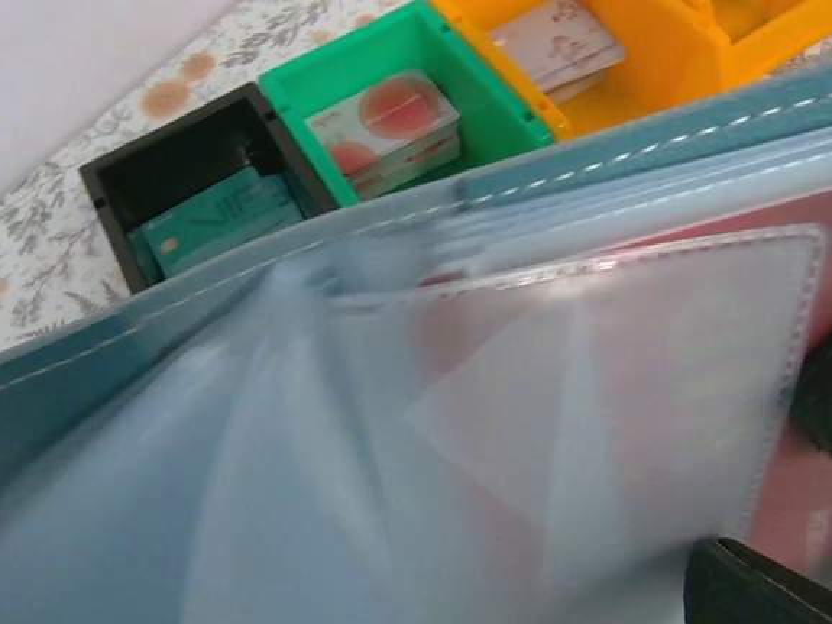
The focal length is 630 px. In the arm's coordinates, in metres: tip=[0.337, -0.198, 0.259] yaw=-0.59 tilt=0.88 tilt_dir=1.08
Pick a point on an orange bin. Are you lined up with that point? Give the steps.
Orange bin: pixel (702, 44)
Spot straight below the gripper: (395, 572)
Offset right in the image ≈ 0.161 m
Offset up in the image ≈ 0.302 m
Image right, in the arm's axes = (cos(yaw), sin(yaw)) = (cos(-0.59), sin(-0.59)) = (0.831, -0.556)
Image up, in the arm's axes = (-sin(yaw), cos(yaw)) = (0.556, 0.831)
Move = offset right × image right + offset up × image up = 0.161 × (0.831, -0.556) + 0.302 × (0.556, 0.831) = (0.302, 0.161) m
Goal = tip + move = (0.337, -0.198) + (0.302, 0.161) = (0.639, -0.037) m
Length of the move = √(0.302² + 0.161²) = 0.342 m
Lined up (within 0.02 m)? 0.342 ≥ 0.02, so no
